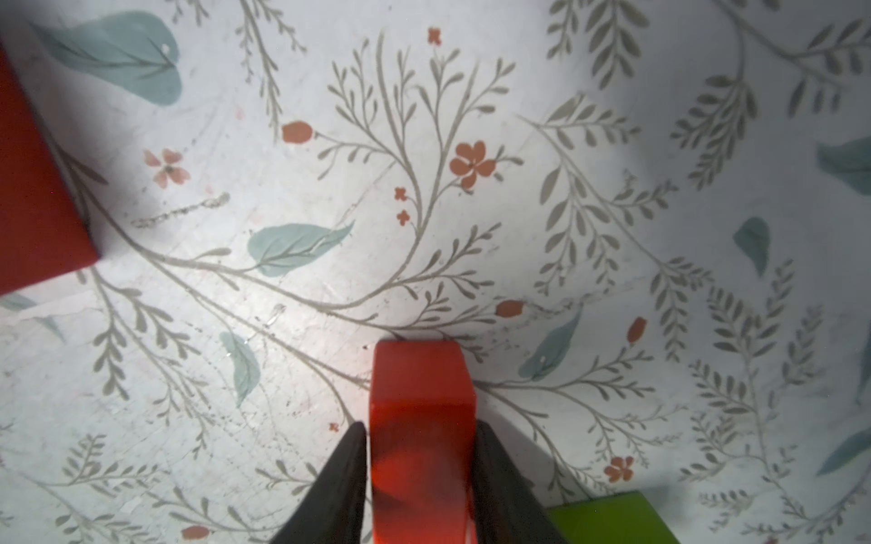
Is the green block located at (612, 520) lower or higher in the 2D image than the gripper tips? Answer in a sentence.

The green block located at (612, 520) is lower in the 2D image.

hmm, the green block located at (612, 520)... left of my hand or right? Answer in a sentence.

I'm going with right.

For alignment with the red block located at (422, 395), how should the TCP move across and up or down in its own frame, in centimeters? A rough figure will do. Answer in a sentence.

Move the gripper 0 cm left and 2 cm up.

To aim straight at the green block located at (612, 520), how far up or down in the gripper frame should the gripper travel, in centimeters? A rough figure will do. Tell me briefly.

6 cm down in the wrist view.

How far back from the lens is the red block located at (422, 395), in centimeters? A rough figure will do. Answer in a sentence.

That's 8 cm.

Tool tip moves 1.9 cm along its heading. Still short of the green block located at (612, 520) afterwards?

no

